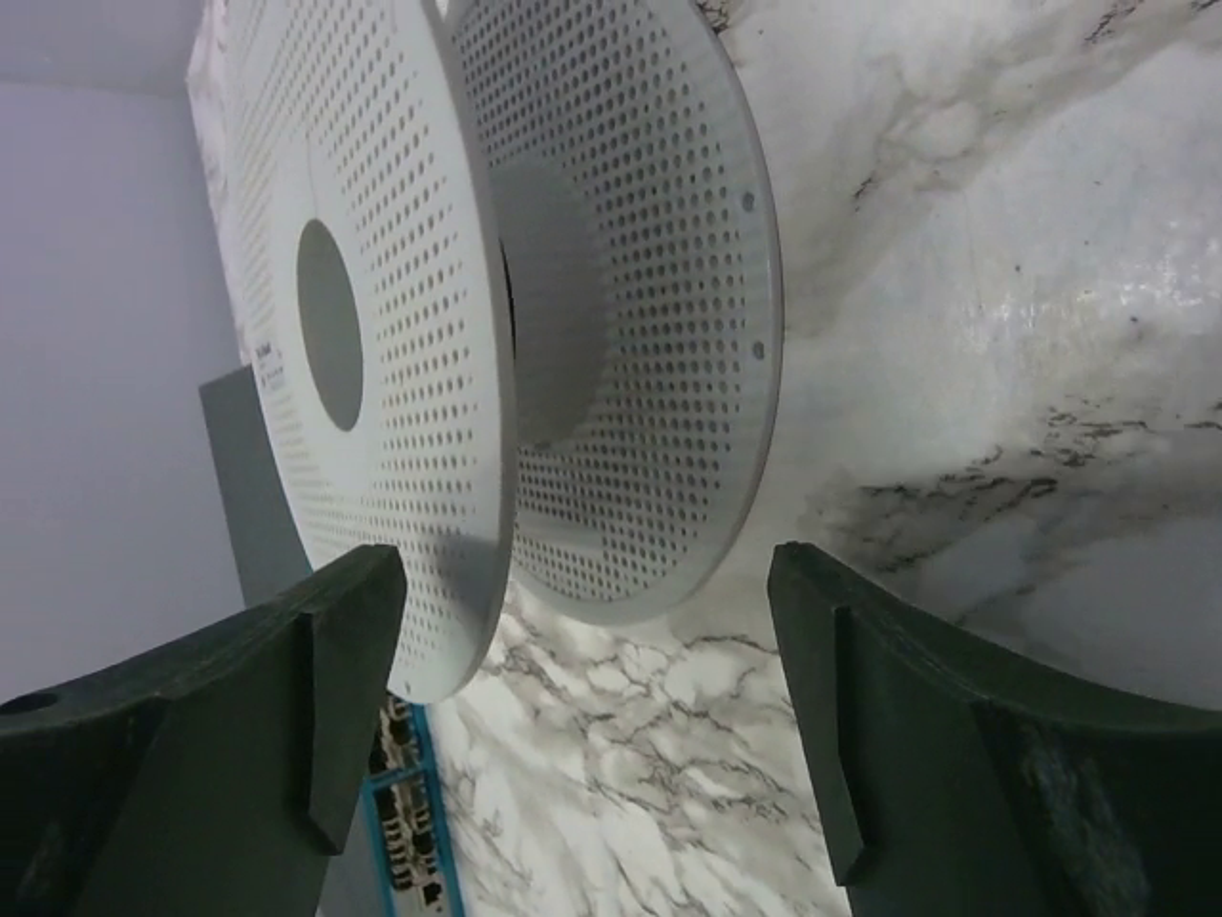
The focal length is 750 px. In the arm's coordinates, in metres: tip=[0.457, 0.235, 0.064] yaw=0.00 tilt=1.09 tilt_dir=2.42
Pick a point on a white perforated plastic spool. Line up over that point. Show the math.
White perforated plastic spool: at (350, 142)
Going straight down, the gripper lands at: (585, 561)
Gap right in the picture ~ -0.042 m
Gap up in the picture ~ 0.082 m
Picture right, in the arm's axes = (cos(yaw), sin(yaw)) = (cos(0.00), sin(0.00)) = (1.000, 0.000)
Picture up, in the arm's axes = (-sin(yaw), cos(yaw)) = (0.000, 1.000)
Move = gap right * picture right + gap up * picture up = -0.042 * (1.000, 0.000) + 0.082 * (0.000, 1.000) = (-0.042, 0.082) m
Target = tip + move = (0.457, 0.235) + (-0.042, 0.082) = (0.415, 0.317) m
Length of the move = sqrt((-0.042)**2 + 0.082**2) = 0.092 m
Already lined up (within 0.02 m)? 0.092 >= 0.02, so no
